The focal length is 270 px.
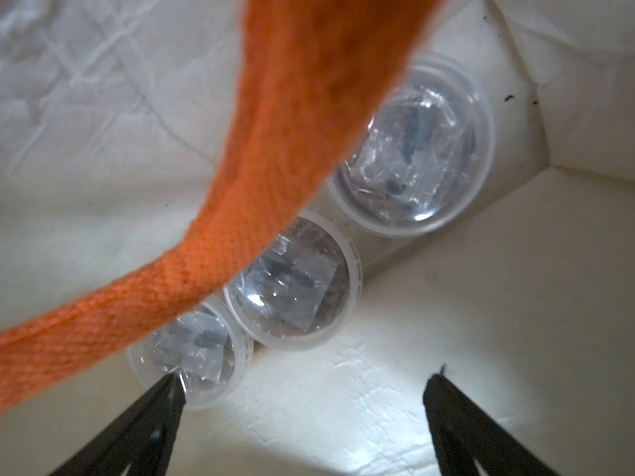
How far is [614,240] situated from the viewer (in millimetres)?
143

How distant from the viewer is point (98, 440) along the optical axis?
62mm

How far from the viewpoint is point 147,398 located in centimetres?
7.7

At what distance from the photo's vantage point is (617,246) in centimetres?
14.3

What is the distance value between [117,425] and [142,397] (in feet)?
0.037

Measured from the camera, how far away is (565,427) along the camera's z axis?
140mm

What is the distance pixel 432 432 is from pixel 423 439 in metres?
0.067

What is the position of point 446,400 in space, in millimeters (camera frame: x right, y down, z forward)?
(39, 46, 83)

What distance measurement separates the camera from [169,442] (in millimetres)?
86

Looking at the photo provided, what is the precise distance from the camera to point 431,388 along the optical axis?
3.68 inches

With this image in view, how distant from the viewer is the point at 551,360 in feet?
0.476

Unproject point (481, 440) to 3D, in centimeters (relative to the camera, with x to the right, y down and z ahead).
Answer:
(4.0, 4.7, 6.9)

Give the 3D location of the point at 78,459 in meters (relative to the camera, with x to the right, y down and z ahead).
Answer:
(-0.054, 0.047, 0.057)

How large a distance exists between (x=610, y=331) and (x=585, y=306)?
0.044ft

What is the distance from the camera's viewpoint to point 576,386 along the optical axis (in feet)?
0.461
